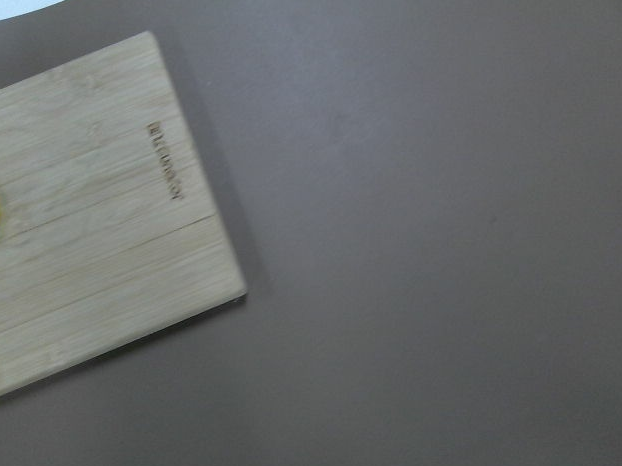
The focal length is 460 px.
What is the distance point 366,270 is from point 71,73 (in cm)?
29.6

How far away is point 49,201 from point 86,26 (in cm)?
16.7

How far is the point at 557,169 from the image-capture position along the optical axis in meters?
0.371

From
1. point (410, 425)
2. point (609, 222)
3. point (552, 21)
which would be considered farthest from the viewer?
point (552, 21)

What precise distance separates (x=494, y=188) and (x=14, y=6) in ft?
1.517

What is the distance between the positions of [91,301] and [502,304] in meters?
0.310

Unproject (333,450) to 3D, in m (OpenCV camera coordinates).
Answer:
(0.016, 0.157, 0.335)

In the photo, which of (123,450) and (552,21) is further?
(552,21)

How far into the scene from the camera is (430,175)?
1.228ft

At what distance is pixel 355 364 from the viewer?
0.347 m

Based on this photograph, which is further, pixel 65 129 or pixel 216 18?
pixel 216 18

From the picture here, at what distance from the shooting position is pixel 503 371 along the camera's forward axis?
0.342 metres

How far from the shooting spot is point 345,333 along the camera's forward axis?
0.352 m

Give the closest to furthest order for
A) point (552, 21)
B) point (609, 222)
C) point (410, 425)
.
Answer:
1. point (410, 425)
2. point (609, 222)
3. point (552, 21)

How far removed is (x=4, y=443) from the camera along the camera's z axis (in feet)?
1.134

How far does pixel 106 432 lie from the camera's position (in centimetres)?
34.4

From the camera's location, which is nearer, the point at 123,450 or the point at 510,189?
the point at 123,450

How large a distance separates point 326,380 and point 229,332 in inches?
3.20

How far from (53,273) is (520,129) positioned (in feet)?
1.270

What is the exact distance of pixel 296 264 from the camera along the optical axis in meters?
0.364

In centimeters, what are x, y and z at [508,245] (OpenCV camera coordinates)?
(15.3, 1.0, 36.0)

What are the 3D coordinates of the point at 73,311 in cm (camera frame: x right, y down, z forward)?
(-17.8, 5.9, 34.8)

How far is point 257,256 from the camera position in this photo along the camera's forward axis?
0.366m
